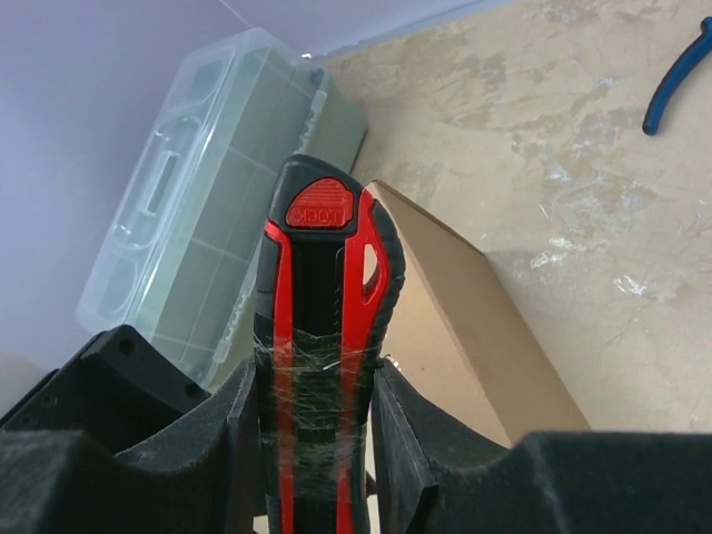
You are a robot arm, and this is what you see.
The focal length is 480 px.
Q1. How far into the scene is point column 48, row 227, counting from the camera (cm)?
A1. 65.2 centimetres

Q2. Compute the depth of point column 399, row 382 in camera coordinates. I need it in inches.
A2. 4.8 inches

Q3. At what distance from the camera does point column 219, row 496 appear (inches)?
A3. 3.0 inches

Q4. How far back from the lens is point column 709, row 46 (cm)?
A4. 42.5 centimetres

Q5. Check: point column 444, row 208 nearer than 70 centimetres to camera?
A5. Yes

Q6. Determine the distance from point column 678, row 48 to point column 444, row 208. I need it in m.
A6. 0.253 metres

